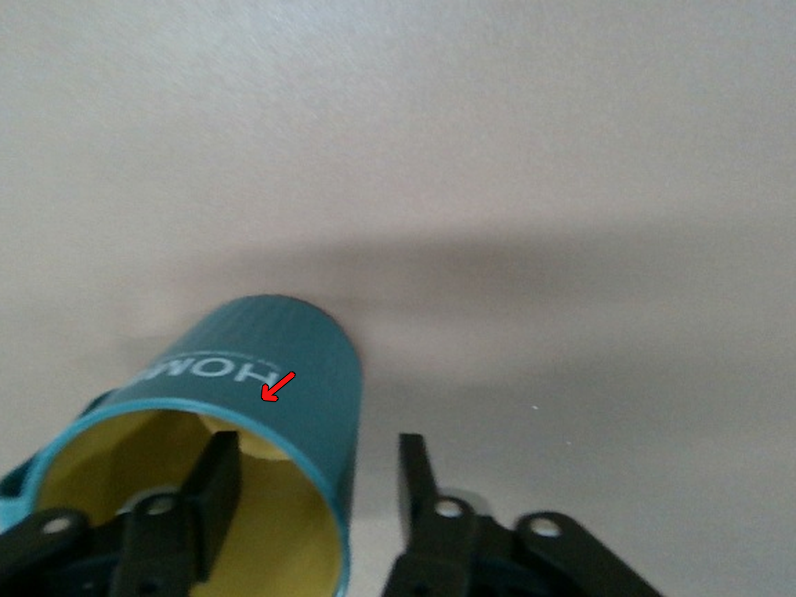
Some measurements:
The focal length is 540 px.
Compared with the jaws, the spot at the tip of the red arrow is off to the left.
